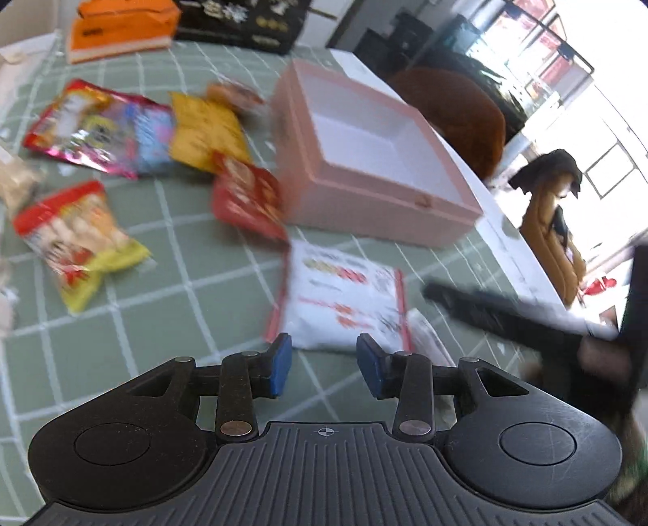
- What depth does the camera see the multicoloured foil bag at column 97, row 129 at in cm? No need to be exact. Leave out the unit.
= 17
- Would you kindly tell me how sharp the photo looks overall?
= The photo is rather soft, with noticeable blur in the background and on the right side.
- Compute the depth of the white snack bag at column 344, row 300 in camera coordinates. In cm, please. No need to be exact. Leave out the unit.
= 21
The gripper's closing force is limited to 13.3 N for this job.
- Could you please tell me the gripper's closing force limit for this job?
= The closing force limit is 13.3 N.
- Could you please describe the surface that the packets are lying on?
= They are lying on a green surface with a pattern of pale grid lines.
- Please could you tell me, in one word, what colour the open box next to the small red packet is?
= Pink
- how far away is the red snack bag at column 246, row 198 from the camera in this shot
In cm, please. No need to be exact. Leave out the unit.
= 19
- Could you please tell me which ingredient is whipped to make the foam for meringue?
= Egg whites
